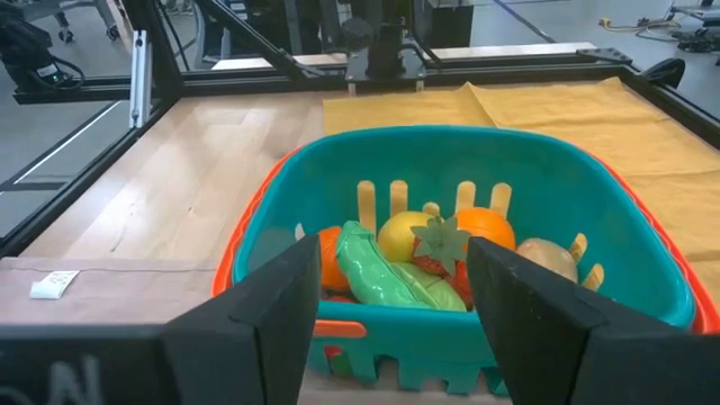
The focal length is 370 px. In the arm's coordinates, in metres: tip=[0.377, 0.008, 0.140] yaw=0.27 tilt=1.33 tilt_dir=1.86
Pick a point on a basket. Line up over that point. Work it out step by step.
Basket: at (564, 185)
Spot straight below the gripper: below the image
Error right in the image ≈ 0.128 m
Error up in the image ≈ 0.136 m
Image right, in the arm's axes = (cos(yaw), sin(yaw)) = (cos(0.27), sin(0.27)) = (0.964, 0.267)
Image up, in the arm's axes = (-sin(yaw), cos(yaw)) = (-0.267, 0.964)
Move = error right × image right + error up × image up = 0.128 × (0.964, 0.267) + 0.136 × (-0.267, 0.964) = (0.087, 0.165) m
New position = tip + move = (0.377, 0.008) + (0.087, 0.165) = (0.464, 0.173) m
Length of the move = √(0.087² + 0.165²) = 0.187 m
Lined up already (within 0.02 m)? 0.187 ≥ 0.02, so no
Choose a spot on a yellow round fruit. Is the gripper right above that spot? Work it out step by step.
Yellow round fruit: at (396, 236)
Spot straight below the gripper: below the image
Error right in the image ≈ 0.010 m
Error up in the image ≈ 0.127 m
Image right, in the arm's axes = (cos(yaw), sin(yaw)) = (cos(0.27), sin(0.27)) = (0.964, 0.267)
Image up, in the arm's axes = (-sin(yaw), cos(yaw)) = (-0.267, 0.964)
Move = error right × image right + error up × image up = 0.010 × (0.964, 0.267) + 0.127 × (-0.267, 0.964) = (-0.024, 0.125) m
New position = tip + move = (0.377, 0.008) + (-0.024, 0.125) = (0.353, 0.133) m
Length of the move = √((-0.024)² + 0.125²) = 0.127 m
Lined up (within 0.02 m)? 0.127 ≥ 0.02, so no
